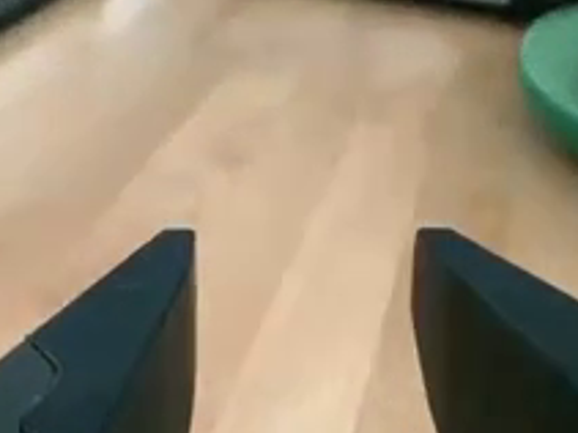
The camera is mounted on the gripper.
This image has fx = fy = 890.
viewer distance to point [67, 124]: 0.488 meters
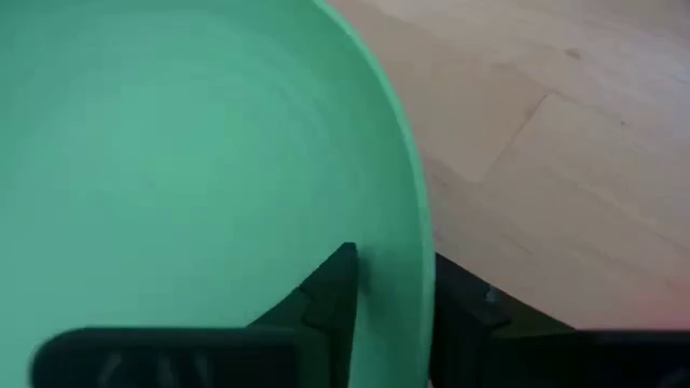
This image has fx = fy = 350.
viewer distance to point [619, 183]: 0.111 meters
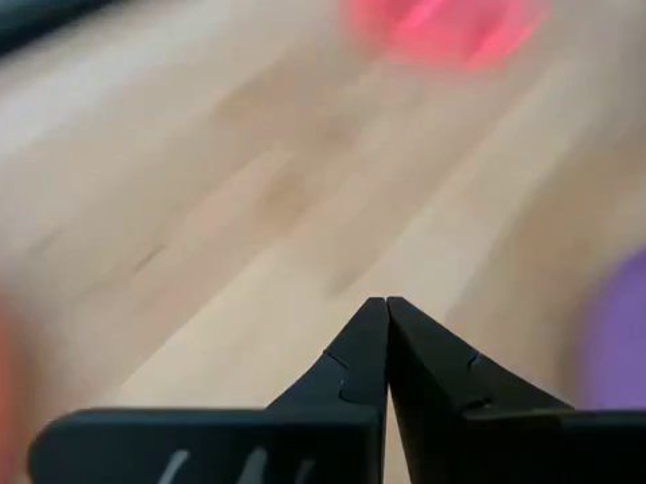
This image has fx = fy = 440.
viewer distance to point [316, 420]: 0.034 meters
